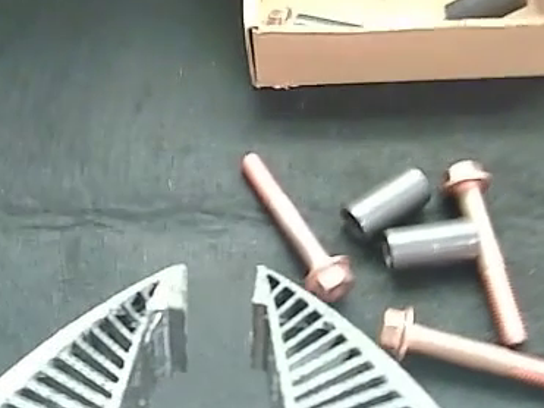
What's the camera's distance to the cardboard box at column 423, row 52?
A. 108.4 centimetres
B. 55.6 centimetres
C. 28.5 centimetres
C

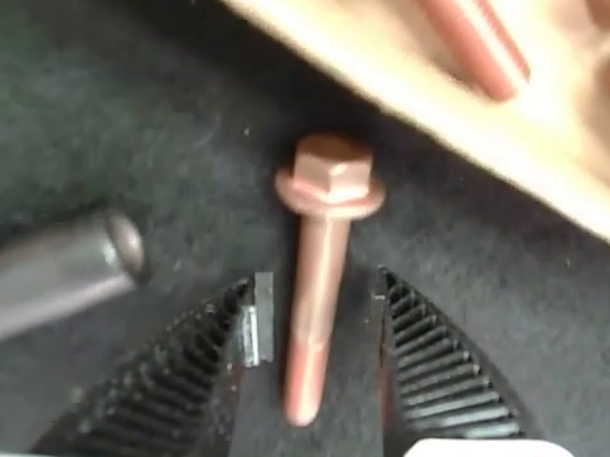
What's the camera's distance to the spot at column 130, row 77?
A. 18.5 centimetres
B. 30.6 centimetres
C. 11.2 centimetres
C

